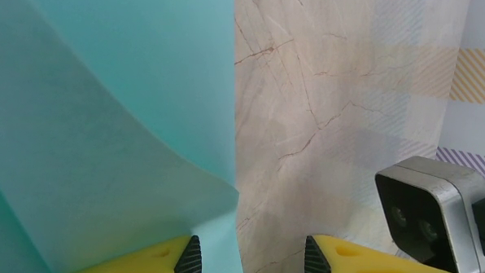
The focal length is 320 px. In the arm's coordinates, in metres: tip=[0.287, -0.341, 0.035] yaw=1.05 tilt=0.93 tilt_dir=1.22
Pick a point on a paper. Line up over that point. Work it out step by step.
Paper: at (113, 80)
Where the gripper would land: (209, 230)
Gap right in the picture ≈ -0.025 m
Gap up in the picture ≈ 0.051 m
Picture right, in the arm's axes = (cos(yaw), sin(yaw)) = (cos(1.05), sin(1.05)) = (0.498, 0.867)
Picture up, in the arm's axes = (-sin(yaw), cos(yaw)) = (-0.867, 0.498)
Move = gap right * picture right + gap up * picture up = -0.025 * (0.498, 0.867) + 0.051 * (-0.867, 0.498) = (-0.057, 0.004) m
New position = tip + move = (0.287, -0.341) + (-0.057, 0.004) = (0.230, -0.337) m
Distance to move = sqrt((-0.057)^2 + 0.004^2) = 0.057 m
Already lined up (within 0.02 m)? 0.057 >= 0.02, so no
